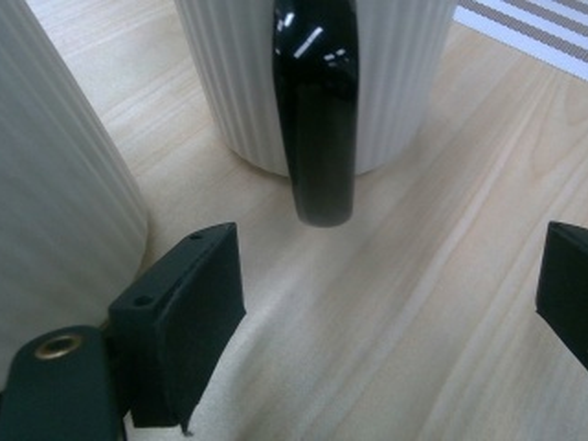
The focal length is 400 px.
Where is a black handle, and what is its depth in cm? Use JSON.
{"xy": [315, 32], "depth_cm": 6.0}
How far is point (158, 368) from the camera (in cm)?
6.2
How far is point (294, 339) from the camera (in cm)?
12.0
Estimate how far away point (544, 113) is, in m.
0.18
